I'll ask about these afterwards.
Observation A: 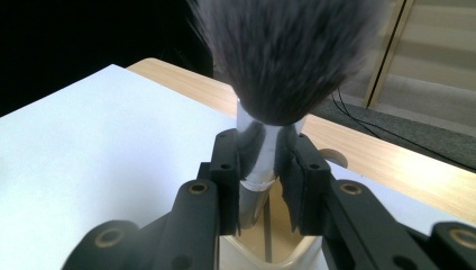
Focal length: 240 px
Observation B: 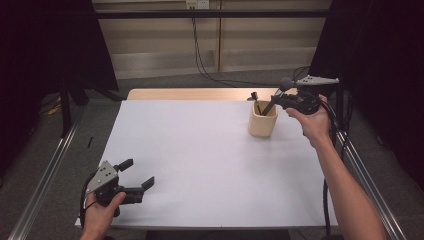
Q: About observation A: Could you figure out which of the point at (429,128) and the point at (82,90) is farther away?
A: The point at (429,128).
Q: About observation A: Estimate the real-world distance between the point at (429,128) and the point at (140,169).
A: I get 1.498 m.
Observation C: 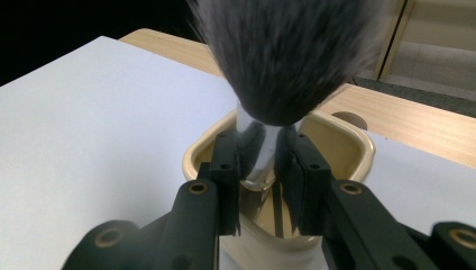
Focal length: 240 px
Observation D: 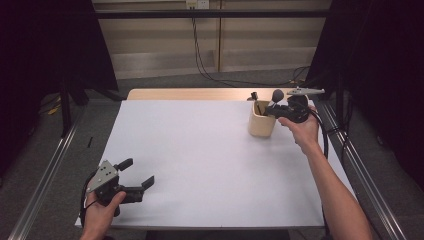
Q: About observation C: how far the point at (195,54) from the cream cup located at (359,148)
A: Around 0.413 m.
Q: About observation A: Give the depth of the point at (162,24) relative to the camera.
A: That's 1.086 m.
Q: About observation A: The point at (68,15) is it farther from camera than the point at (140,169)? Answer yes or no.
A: Yes
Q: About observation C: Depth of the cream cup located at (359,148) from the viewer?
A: 0.127 m, roughly.
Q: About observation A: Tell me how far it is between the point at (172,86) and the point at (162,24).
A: They're about 0.696 m apart.
